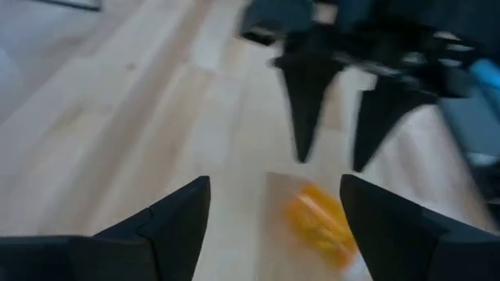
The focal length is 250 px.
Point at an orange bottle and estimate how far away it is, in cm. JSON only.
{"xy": [315, 215], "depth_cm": 22.2}
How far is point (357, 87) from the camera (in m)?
0.367
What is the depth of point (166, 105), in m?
0.290
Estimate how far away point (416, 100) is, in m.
0.185
